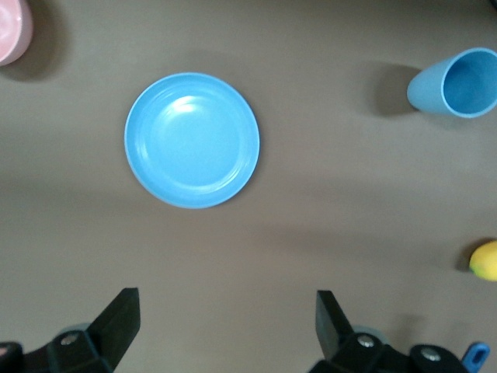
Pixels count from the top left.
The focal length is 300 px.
Find the true width of the blue plate. (in centimetres) Answer in JSON.
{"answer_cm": 20.1}
What's the distance from my viewpoint to the blue plate (centimetres)? Answer in JSON.
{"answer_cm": 46.3}
I'd like to know the distance between the yellow fruit at pixel x=484, y=260 and the blue plate at pixel x=192, y=140. (in centimetres) Answer in JSON.
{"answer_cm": 50.7}
